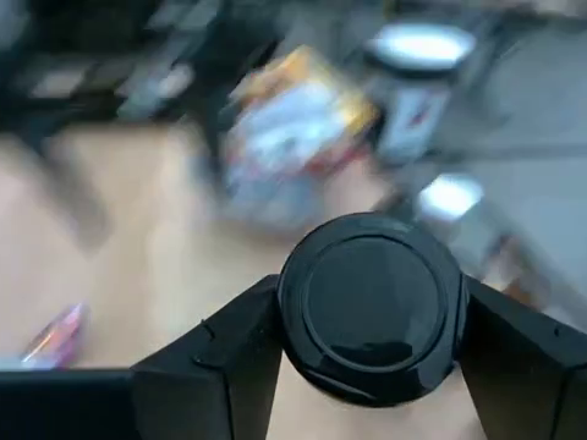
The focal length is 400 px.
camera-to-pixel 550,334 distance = 66 millimeters.
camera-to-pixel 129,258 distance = 399 millimeters.
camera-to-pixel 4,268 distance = 377 millimeters.
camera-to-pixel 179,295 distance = 372 millimeters.
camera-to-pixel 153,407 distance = 41 millimeters.
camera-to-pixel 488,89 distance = 2871 millimeters.
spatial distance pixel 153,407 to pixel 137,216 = 428 millimeters.
